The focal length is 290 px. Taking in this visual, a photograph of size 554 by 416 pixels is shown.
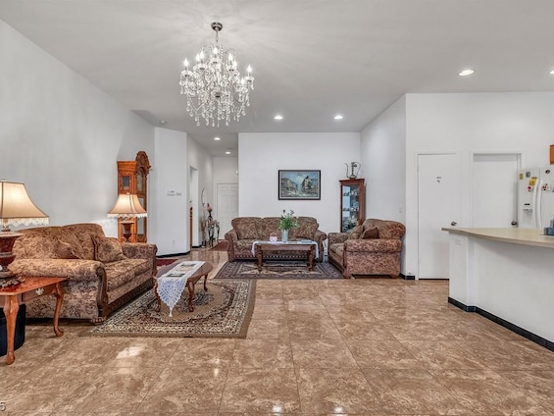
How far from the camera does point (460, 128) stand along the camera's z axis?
16.0 feet

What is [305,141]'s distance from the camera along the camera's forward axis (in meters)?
7.23

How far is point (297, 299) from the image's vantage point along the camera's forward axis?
3.76 meters

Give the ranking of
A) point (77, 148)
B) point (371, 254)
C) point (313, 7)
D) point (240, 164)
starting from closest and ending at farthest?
point (313, 7)
point (77, 148)
point (371, 254)
point (240, 164)

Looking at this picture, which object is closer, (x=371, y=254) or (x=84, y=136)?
(x=84, y=136)

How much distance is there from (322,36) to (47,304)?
393 cm

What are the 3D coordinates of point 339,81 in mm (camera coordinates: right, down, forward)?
(904, -1833, 4323)

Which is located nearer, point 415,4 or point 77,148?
point 415,4

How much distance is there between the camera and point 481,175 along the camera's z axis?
4902 millimetres

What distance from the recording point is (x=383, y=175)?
19.0 ft

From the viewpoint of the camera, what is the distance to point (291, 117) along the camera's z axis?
19.6 ft

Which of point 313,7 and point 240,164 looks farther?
point 240,164

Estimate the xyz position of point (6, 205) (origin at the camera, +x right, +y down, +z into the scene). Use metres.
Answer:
(-2.11, -0.02, 2.19)

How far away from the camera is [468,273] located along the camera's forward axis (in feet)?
11.5

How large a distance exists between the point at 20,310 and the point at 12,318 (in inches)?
13.2

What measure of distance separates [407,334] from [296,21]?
3.16 metres

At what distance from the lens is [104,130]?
182 inches

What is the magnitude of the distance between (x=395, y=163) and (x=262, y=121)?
2.76m

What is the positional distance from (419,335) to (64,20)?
177 inches

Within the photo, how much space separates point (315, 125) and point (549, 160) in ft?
13.2

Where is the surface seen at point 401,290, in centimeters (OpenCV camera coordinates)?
(177, 118, 428)

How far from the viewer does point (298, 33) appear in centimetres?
307

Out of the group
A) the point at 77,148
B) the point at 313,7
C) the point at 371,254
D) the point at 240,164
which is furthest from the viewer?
the point at 240,164
